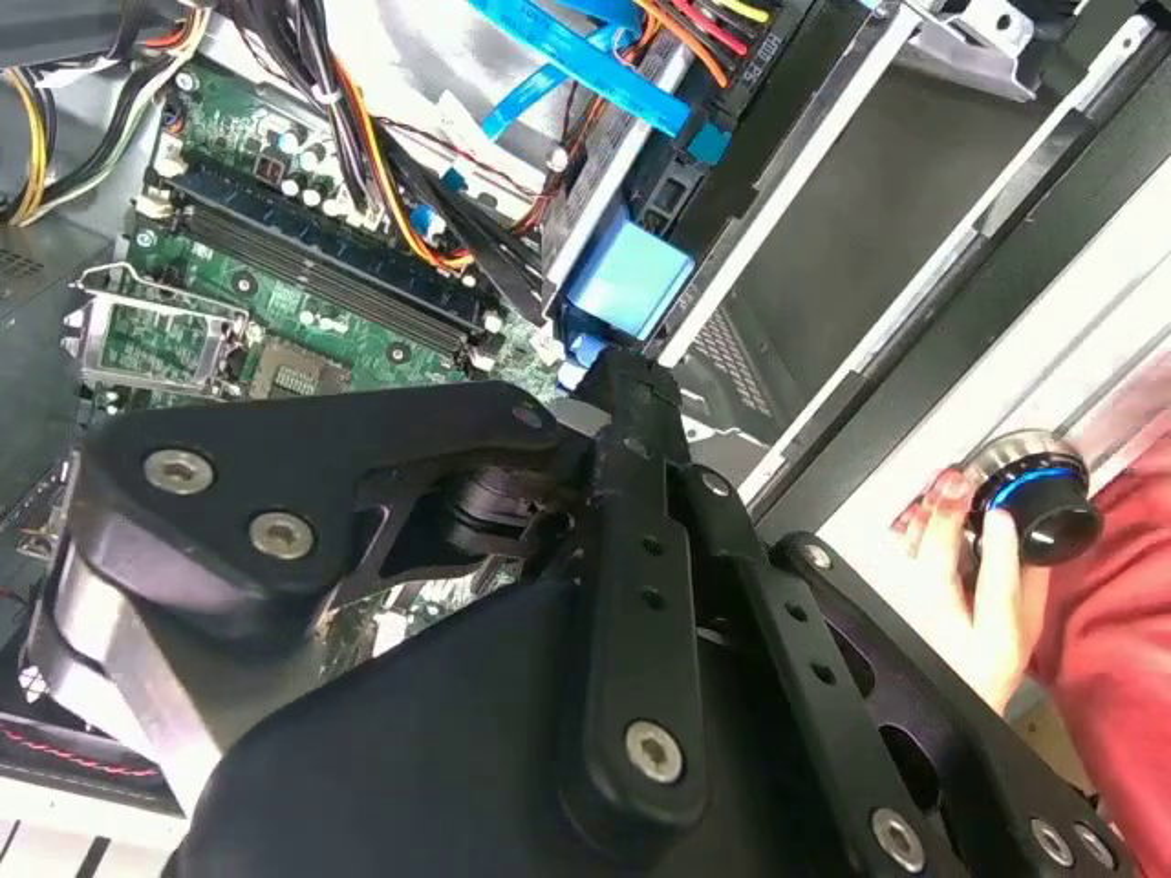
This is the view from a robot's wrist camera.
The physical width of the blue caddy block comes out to three centimetres.
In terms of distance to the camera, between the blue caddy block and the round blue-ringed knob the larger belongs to the round blue-ringed knob.
